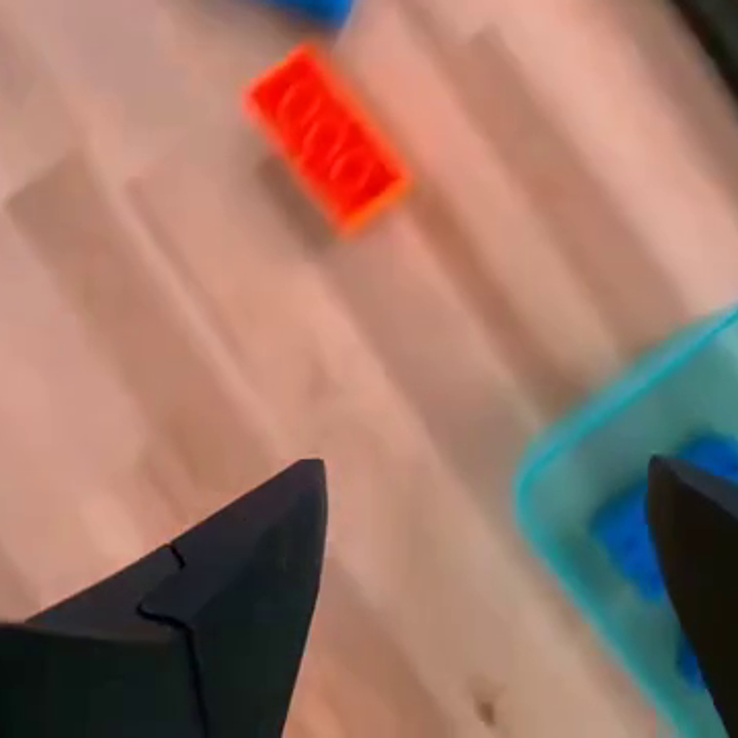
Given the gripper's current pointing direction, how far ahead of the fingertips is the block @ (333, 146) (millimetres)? approximately 175 millimetres
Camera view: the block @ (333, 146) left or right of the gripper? left
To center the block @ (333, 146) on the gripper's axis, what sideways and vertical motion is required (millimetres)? left 49 millimetres, up 47 millimetres
